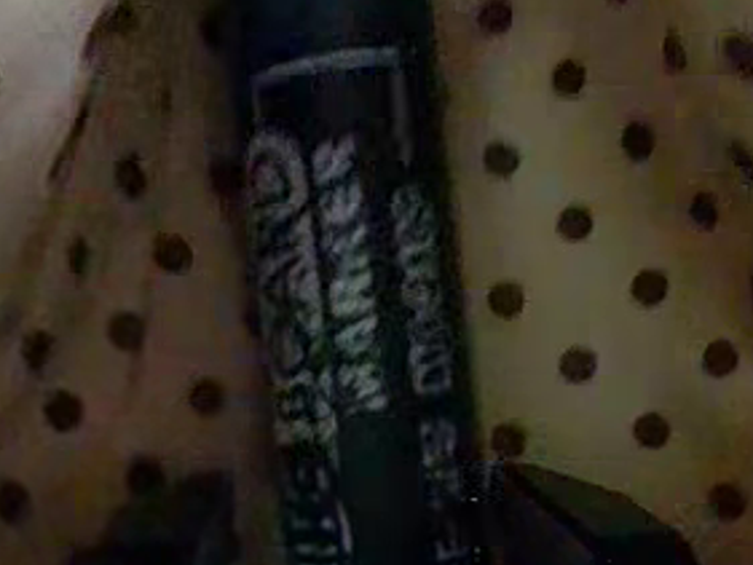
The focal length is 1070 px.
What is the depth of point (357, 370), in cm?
9.7
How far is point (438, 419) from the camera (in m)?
0.099
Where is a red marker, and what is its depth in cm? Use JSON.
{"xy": [355, 448], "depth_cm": 9.8}
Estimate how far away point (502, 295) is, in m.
0.114
